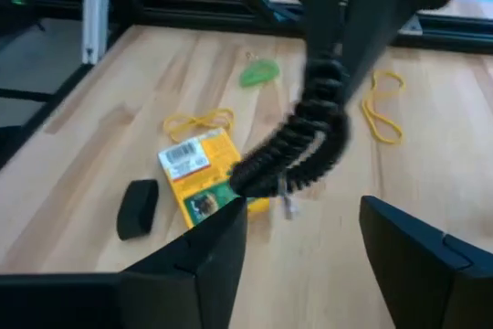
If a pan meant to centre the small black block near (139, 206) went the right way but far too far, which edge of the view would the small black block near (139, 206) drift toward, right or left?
Right
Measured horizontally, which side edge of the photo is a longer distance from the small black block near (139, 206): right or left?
Right
